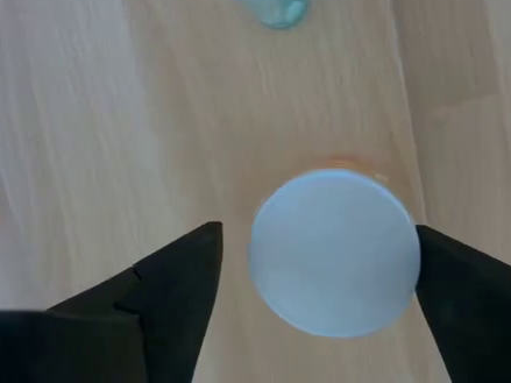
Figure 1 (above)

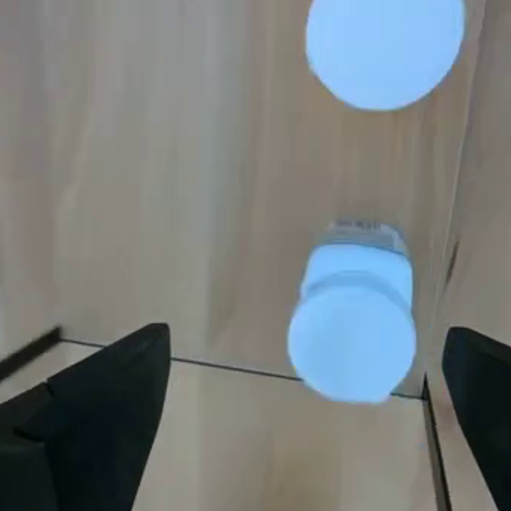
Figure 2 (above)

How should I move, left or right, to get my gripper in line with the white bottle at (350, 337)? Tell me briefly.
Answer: Compared with the jaws, the white bottle at (350, 337) is off to the right.
